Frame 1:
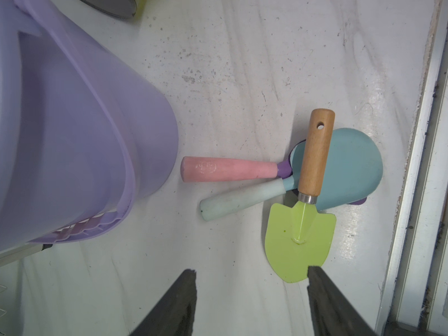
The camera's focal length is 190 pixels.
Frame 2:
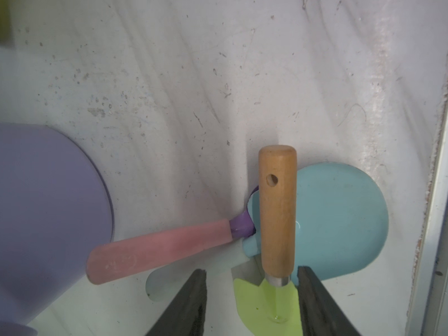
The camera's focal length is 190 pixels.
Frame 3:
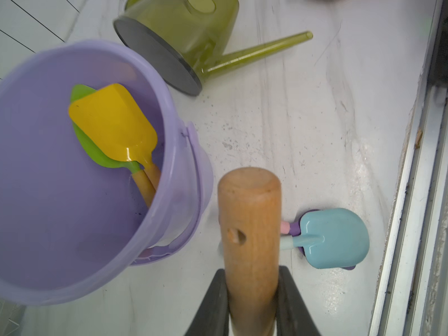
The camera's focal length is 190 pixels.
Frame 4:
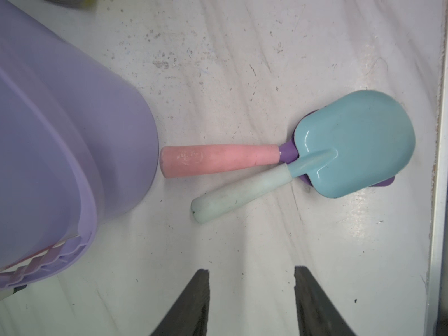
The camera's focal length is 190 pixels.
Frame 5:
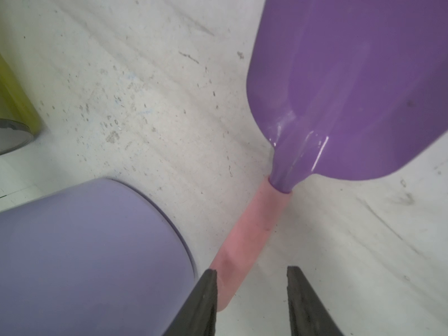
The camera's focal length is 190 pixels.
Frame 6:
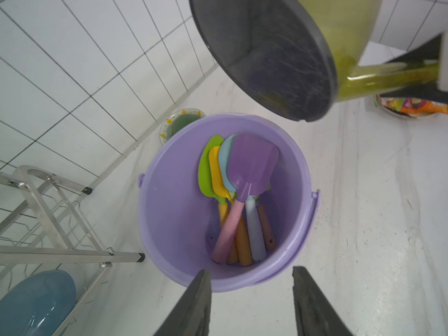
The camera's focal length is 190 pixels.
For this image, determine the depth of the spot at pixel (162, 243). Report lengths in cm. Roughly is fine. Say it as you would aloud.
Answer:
Twenty-three centimetres
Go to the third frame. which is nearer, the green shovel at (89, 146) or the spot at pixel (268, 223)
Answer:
The spot at pixel (268, 223)
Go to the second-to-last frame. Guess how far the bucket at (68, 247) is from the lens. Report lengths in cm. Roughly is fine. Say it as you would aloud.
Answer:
Twelve centimetres
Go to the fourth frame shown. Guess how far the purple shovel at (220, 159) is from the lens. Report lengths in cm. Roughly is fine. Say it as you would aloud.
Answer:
Fifteen centimetres
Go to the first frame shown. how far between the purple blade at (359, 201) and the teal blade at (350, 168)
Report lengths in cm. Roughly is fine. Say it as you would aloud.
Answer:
Four centimetres
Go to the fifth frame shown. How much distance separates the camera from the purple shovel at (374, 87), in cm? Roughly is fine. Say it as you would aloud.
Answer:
Seven centimetres
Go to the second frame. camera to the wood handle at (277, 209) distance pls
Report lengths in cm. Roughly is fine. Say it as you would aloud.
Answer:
Ten centimetres
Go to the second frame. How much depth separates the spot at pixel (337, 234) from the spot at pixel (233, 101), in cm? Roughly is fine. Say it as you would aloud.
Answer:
Three centimetres
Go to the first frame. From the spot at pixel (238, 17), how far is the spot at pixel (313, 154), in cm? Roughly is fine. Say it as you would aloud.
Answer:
Eighteen centimetres
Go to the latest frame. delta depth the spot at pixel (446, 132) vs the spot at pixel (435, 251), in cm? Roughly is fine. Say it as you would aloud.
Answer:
Eight centimetres
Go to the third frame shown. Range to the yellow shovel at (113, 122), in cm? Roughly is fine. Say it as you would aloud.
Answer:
Twenty-one centimetres
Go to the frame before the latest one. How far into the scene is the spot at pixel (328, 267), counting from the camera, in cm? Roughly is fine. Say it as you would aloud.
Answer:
Ten centimetres
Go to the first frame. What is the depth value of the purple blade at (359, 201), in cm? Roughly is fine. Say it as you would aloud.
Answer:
Eighteen centimetres
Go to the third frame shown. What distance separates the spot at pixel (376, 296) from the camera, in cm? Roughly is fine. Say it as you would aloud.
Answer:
Twenty-four centimetres
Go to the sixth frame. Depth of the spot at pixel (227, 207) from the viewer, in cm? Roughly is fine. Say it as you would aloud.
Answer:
Thirty-two centimetres
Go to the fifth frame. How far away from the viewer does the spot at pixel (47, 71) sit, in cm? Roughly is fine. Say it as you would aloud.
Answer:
Sixteen centimetres
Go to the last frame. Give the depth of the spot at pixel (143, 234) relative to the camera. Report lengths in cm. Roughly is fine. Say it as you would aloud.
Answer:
Twenty-two centimetres
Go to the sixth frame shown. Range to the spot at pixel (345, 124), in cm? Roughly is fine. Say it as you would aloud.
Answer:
Forty-one centimetres
